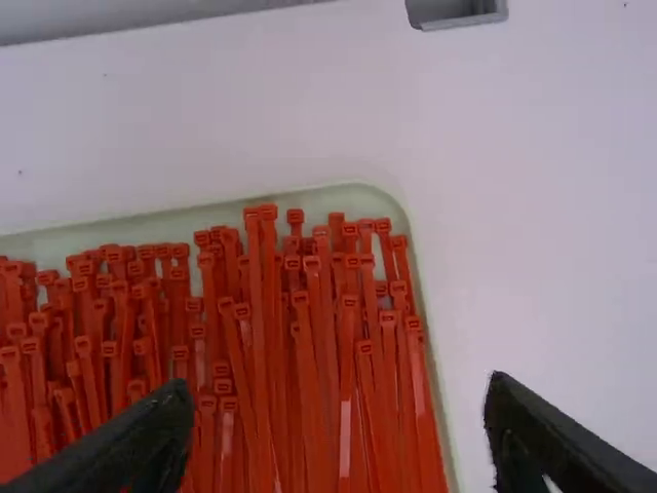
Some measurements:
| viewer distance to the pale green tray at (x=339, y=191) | 23.3 centimeters. |
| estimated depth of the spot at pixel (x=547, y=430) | 6.5 centimeters. |
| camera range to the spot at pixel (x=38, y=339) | 20.1 centimeters. |
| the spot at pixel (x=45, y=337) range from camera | 20.7 centimeters. |
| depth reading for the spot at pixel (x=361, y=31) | 25.7 centimeters. |
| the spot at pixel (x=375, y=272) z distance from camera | 22.8 centimeters. |
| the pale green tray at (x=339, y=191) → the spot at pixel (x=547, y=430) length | 18.3 centimeters. |
